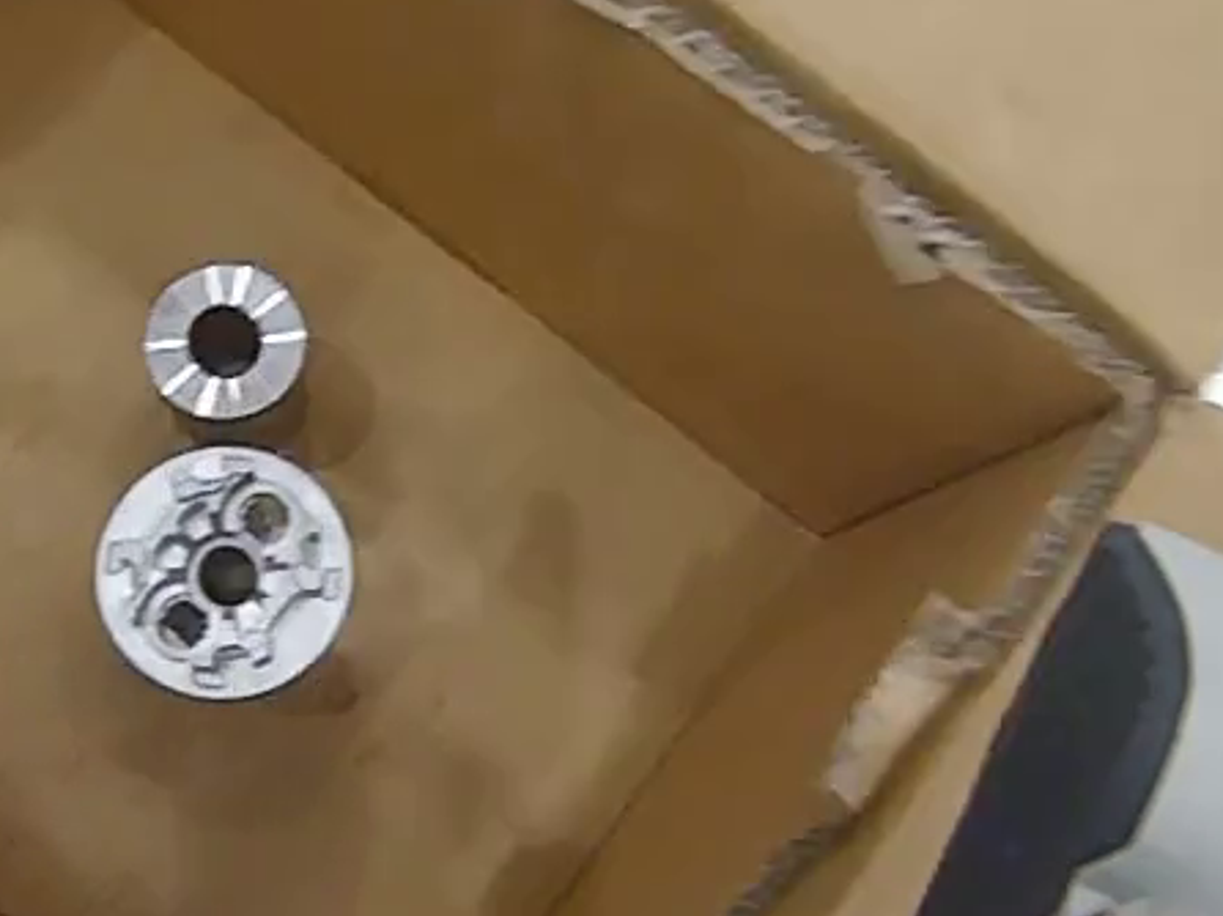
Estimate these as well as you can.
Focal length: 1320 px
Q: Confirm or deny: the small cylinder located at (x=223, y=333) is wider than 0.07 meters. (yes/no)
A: No.
